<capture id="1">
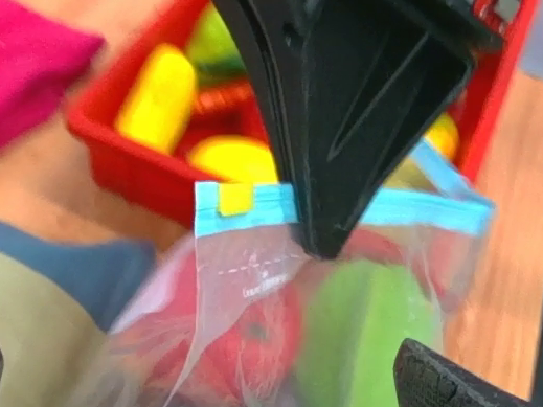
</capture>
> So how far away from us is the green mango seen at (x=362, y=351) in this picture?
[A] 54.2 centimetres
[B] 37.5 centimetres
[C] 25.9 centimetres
[C] 25.9 centimetres
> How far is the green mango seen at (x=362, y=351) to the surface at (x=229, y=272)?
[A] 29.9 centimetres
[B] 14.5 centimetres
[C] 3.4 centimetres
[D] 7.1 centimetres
[D] 7.1 centimetres
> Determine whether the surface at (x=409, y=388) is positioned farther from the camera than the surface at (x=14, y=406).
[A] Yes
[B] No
[B] No
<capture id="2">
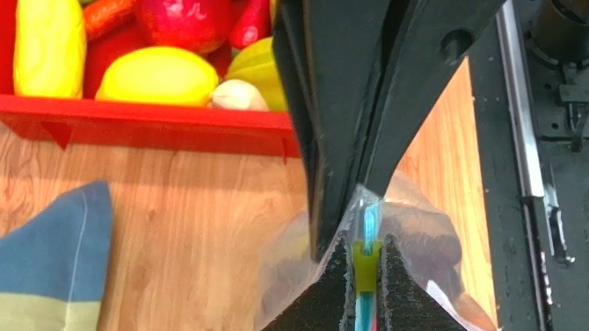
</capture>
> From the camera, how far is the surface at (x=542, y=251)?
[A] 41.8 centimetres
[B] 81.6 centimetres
[A] 41.8 centimetres
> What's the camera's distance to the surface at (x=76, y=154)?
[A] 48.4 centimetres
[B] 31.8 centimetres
[A] 48.4 centimetres
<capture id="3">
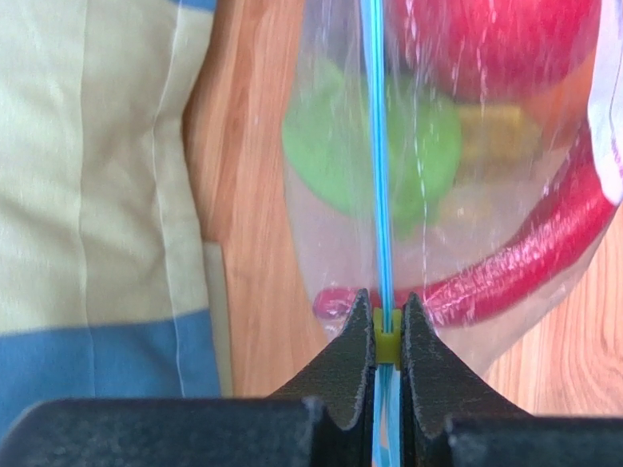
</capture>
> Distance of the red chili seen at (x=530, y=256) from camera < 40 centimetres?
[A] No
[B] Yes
[B] Yes
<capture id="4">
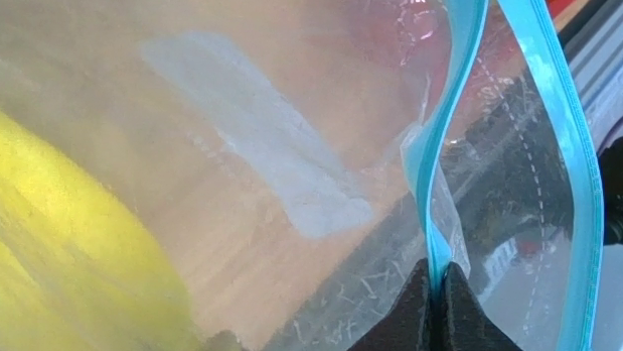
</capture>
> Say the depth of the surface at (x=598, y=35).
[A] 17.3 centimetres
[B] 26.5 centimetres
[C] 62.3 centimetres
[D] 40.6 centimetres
[C] 62.3 centimetres
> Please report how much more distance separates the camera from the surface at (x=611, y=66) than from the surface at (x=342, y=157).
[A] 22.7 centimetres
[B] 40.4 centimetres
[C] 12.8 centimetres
[A] 22.7 centimetres
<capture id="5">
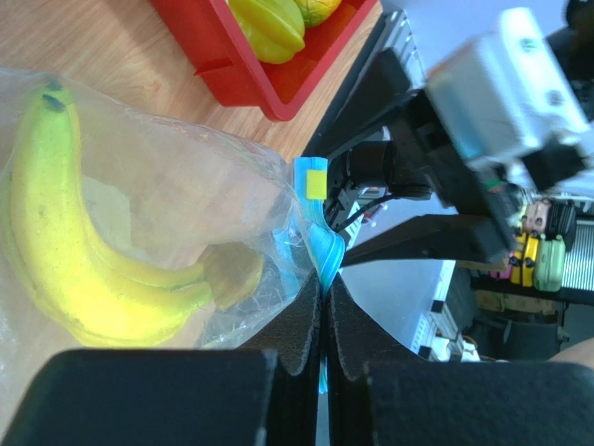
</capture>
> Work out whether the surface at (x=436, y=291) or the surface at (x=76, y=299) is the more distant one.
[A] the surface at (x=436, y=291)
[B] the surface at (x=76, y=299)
[A] the surface at (x=436, y=291)
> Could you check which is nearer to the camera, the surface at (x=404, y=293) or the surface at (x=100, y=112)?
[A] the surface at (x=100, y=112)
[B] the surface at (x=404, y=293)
[A] the surface at (x=100, y=112)
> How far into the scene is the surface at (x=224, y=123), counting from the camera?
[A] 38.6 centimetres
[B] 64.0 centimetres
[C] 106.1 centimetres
[A] 38.6 centimetres
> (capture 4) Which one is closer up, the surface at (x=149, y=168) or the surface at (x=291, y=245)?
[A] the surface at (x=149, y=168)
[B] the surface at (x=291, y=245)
[A] the surface at (x=149, y=168)
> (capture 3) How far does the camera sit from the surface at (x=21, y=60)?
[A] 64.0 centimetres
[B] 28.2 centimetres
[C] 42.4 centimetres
[B] 28.2 centimetres
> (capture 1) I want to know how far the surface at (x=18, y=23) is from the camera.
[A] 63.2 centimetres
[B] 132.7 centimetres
[A] 63.2 centimetres
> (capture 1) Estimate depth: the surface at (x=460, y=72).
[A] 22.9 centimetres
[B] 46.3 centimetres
[A] 22.9 centimetres
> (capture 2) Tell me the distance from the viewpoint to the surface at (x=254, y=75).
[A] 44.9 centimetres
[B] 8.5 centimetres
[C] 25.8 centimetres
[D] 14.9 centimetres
[A] 44.9 centimetres
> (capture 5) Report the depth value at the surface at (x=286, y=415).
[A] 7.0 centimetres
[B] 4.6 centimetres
[B] 4.6 centimetres
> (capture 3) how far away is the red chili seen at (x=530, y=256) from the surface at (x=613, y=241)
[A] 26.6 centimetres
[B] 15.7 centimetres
[B] 15.7 centimetres
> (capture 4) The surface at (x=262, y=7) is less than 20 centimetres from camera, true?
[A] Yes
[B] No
[B] No
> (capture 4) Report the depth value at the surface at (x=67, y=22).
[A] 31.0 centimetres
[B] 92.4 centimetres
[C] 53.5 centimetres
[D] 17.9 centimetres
[A] 31.0 centimetres
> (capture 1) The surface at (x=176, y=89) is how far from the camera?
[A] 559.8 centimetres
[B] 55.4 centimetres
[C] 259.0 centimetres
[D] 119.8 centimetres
[B] 55.4 centimetres
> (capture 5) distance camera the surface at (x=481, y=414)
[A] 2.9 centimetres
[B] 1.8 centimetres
[A] 2.9 centimetres
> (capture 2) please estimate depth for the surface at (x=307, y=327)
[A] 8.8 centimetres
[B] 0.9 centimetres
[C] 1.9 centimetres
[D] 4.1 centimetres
[A] 8.8 centimetres
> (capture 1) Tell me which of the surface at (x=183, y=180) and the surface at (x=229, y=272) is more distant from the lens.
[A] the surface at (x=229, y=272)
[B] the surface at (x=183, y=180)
[B] the surface at (x=183, y=180)
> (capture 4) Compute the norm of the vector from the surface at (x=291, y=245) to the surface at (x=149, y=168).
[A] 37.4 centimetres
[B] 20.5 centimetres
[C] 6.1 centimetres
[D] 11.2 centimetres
[D] 11.2 centimetres
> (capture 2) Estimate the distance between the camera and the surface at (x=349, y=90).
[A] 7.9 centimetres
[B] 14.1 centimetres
[B] 14.1 centimetres
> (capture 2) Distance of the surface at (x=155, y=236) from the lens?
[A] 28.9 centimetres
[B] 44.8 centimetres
[B] 44.8 centimetres
